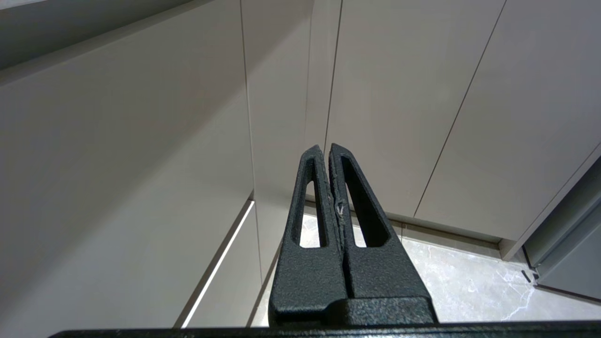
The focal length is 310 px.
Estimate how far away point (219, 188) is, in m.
0.403
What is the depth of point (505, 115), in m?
0.709
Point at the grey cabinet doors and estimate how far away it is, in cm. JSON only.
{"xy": [399, 103], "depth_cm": 76.3}
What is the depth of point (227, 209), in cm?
44.6
